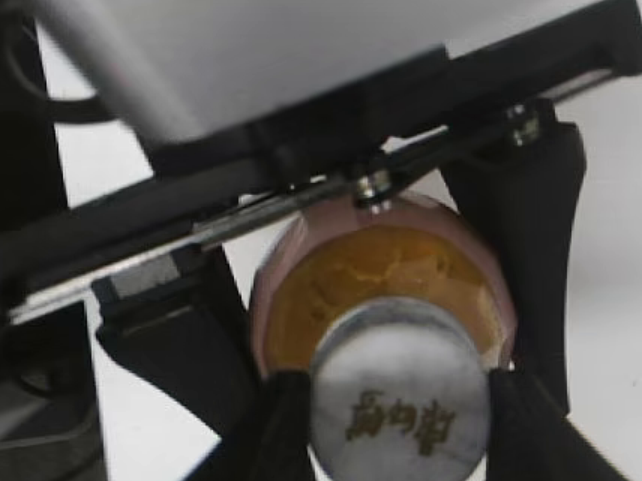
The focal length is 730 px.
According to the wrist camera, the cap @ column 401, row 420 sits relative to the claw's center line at 8 mm up.
